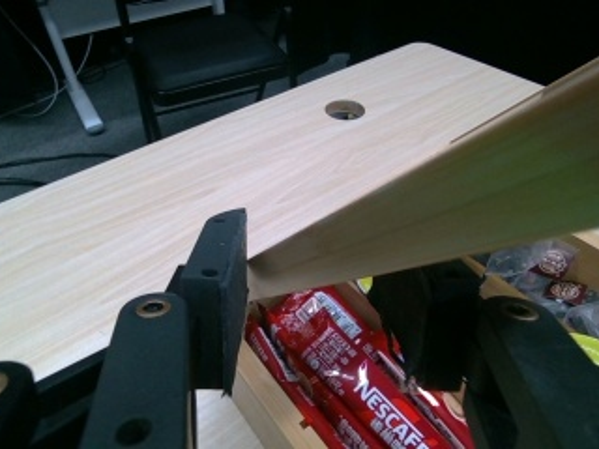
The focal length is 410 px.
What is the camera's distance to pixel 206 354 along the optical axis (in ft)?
0.26

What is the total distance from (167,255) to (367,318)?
0.20m

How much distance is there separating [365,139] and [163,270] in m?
0.27

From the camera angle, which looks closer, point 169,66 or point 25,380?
point 25,380

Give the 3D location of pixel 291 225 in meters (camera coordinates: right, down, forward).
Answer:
(-0.008, 0.001, 0.370)

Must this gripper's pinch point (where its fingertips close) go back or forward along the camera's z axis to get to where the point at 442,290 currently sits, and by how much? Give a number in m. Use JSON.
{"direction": "back", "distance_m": 0.037}

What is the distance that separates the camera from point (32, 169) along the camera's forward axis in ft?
4.75

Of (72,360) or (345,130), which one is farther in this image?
(345,130)

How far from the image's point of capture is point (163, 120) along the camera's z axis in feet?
5.41

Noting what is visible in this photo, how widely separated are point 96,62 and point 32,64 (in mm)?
326

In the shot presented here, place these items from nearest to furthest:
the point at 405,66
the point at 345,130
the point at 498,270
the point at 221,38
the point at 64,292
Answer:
1. the point at 498,270
2. the point at 64,292
3. the point at 345,130
4. the point at 405,66
5. the point at 221,38

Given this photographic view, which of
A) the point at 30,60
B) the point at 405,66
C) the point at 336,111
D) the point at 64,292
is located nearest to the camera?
the point at 64,292

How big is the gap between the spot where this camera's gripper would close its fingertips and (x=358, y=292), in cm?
12.0

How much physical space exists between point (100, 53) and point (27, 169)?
862mm

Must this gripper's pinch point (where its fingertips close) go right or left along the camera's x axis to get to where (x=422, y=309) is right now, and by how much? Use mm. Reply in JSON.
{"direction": "right", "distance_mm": 20}

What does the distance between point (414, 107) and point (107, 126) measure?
1508 mm

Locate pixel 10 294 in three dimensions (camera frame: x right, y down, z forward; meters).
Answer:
(-0.231, 0.056, 0.310)

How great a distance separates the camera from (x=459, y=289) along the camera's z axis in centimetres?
7.7

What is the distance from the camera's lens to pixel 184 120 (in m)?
1.64

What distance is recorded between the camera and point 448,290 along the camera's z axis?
0.251 feet

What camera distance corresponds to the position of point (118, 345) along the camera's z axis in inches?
2.39

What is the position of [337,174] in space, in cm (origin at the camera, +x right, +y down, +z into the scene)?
(3.9, -5.1, 42.1)

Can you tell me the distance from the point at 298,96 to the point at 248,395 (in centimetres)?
42.3

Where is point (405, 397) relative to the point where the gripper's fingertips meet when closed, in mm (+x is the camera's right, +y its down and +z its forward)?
(43, 70, 70)

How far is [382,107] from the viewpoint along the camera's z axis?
51.9 centimetres

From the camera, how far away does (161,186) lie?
407 mm

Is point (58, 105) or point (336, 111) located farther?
point (58, 105)
